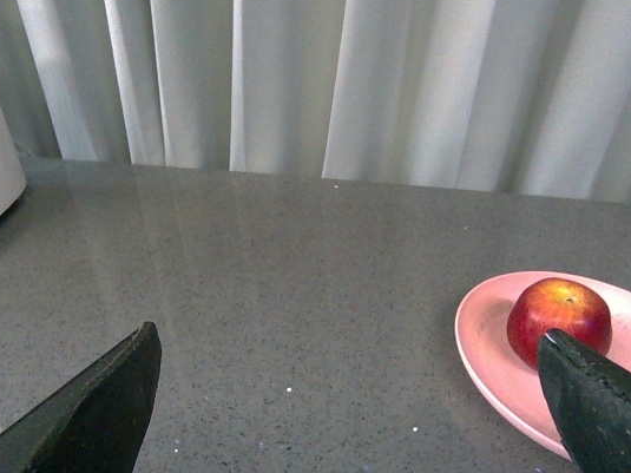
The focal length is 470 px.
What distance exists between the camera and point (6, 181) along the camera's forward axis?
0.60 metres

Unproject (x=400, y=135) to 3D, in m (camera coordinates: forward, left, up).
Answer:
(0.709, -0.126, 0.151)

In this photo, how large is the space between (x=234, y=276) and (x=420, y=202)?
1.008ft

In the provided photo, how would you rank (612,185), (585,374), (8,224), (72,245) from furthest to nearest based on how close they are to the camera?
(612,185), (8,224), (72,245), (585,374)

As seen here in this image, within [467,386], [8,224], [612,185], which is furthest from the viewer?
[612,185]

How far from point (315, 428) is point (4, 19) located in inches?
29.38

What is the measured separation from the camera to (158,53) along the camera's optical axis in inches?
25.46

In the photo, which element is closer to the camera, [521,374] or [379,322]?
[521,374]

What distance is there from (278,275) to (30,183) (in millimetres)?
467

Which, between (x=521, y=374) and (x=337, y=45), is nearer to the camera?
(x=521, y=374)

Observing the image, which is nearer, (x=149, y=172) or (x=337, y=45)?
(x=337, y=45)

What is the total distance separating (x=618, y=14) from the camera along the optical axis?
1.850 ft

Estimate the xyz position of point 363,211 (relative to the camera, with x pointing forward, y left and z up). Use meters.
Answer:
(0.656, -0.067, 0.034)

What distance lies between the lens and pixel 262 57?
2.100 feet

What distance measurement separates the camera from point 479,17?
0.58 meters

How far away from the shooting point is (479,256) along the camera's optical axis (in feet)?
1.84

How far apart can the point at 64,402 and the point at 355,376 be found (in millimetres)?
347

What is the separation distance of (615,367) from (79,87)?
2.596ft

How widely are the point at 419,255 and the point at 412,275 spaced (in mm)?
44

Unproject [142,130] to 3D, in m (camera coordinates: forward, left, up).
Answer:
(0.732, 0.273, 0.167)

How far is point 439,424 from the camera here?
1.183ft

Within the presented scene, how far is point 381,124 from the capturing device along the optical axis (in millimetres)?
694

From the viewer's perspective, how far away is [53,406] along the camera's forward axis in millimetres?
71
